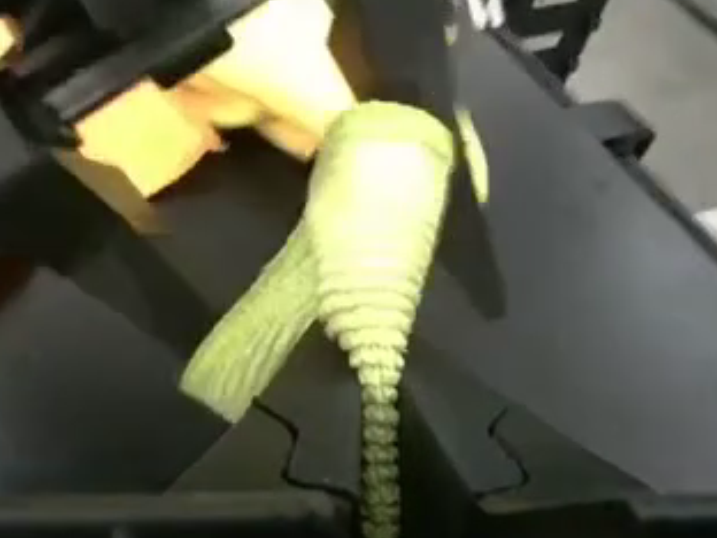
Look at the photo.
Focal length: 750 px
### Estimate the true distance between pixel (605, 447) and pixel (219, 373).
0.168 m

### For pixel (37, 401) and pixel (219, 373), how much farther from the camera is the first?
0.095 m

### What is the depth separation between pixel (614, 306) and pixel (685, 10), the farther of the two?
1.899 m

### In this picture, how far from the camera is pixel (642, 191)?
0.337 m

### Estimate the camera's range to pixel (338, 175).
0.107 m

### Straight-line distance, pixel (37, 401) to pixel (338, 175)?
0.160 m

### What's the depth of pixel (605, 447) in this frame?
0.254 m

